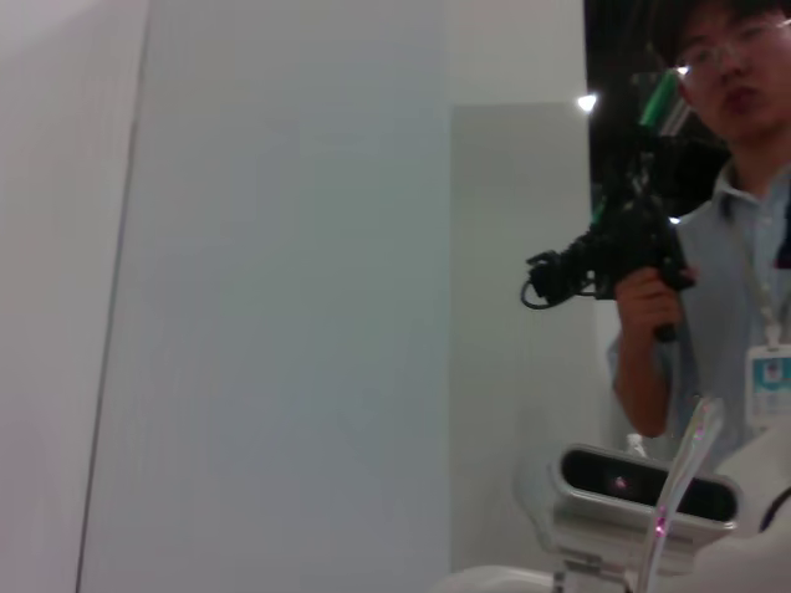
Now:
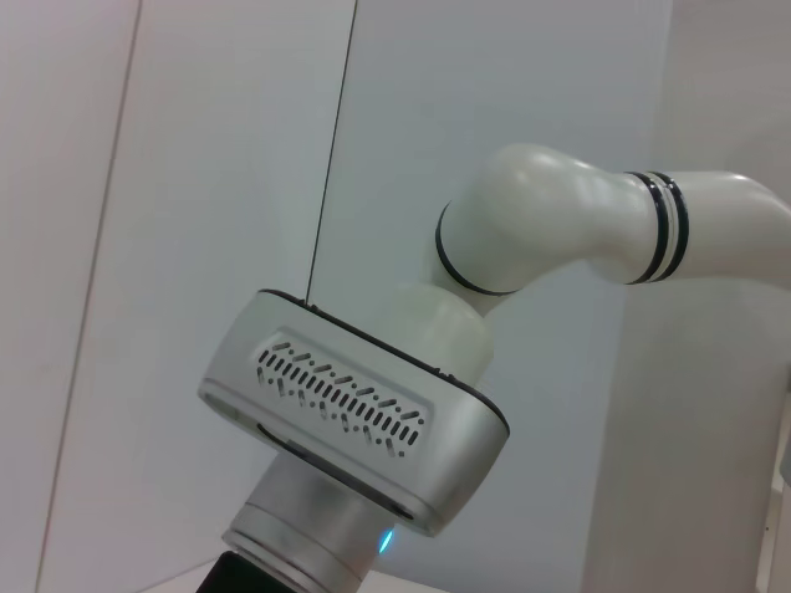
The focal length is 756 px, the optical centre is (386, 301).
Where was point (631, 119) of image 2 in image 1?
[435, 282]
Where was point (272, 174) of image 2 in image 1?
[39, 375]
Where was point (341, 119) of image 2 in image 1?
[124, 304]
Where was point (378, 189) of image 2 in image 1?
[174, 377]
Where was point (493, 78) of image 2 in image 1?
[291, 250]
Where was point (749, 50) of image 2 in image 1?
[521, 211]
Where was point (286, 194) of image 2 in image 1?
[58, 397]
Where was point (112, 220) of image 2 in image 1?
out of view
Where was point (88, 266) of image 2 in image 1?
out of view
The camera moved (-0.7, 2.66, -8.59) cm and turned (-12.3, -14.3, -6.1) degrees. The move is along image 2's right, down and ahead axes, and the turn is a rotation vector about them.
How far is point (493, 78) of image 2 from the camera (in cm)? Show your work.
In image 1: (291, 250)
Lens distortion: small
With the camera's turn undone = (291, 250) rotated by (12.3, 14.3, 6.1) degrees = (496, 81)
Parallax in x = 496 - 493 = 3 px, too small to triangulate
Estimated depth ~ 90.5 cm
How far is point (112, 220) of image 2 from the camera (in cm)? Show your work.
In image 1: out of view, so can't triangulate
Estimated depth ~ 60.3 cm
